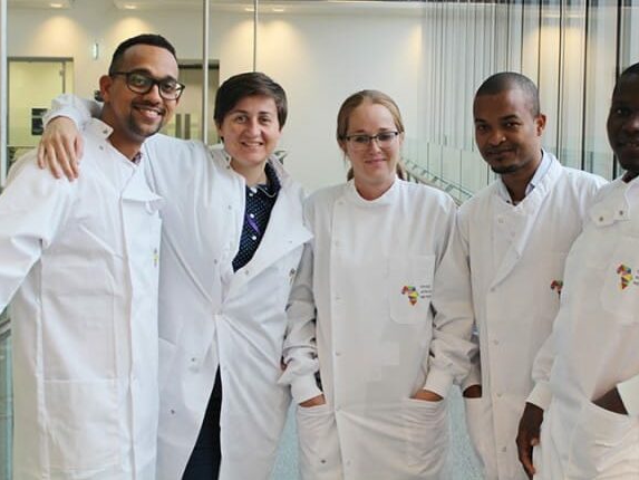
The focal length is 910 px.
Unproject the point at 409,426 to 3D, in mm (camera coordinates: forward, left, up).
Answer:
(2685, -268, -554)

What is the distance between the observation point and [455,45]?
11.9 meters

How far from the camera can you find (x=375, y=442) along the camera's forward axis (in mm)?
2697

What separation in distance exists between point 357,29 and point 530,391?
1595 cm

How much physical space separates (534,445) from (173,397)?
1018 millimetres

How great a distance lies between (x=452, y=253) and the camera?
2680 millimetres

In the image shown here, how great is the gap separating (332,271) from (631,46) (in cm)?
189

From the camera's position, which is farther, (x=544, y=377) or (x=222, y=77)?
(x=222, y=77)

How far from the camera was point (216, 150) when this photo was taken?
2.82 meters

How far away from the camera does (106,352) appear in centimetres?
222

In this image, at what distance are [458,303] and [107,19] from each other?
4972mm

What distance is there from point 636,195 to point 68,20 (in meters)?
5.29

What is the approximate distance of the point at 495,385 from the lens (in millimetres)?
2530

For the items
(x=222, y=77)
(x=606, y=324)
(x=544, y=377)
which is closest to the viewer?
(x=606, y=324)

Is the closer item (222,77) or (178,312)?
(178,312)

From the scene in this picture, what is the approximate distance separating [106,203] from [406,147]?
16456 millimetres

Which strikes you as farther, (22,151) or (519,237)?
(22,151)

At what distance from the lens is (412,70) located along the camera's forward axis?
17.9 m

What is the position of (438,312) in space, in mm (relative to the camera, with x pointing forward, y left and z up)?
(2697, -356, -214)

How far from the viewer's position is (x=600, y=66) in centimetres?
429

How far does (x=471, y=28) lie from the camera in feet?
33.0

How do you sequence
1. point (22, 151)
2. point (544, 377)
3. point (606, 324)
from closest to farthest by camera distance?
point (606, 324), point (544, 377), point (22, 151)

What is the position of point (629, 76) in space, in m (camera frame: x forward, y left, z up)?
(2.09, -0.72, 0.38)
